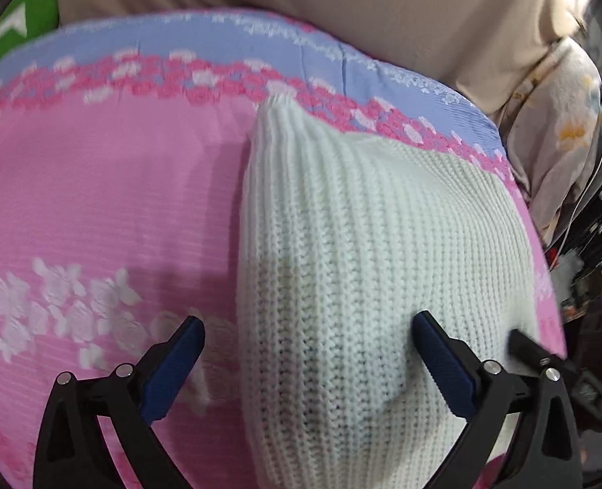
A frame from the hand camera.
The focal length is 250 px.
<question>How much further away from here is point (320, 88) than point (223, 124)? A rough figure will do.</question>
<answer>The gap is 0.08 metres.</answer>
<question>Distance from camera to point (259, 36) minus distance to the pink floral bedsheet located at (99, 204): what is it? A rough figure will do. Not visible? Then just say "N/A".</question>
<answer>Estimated 0.16 metres.</answer>
<question>Do you have the small white knit garment in sight? True or false?</question>
<answer>True</answer>
<question>Based on this photo, what's the distance between point (273, 449) and point (192, 331)? A rough figure will do.</question>
<answer>I'd say 0.06 metres.</answer>
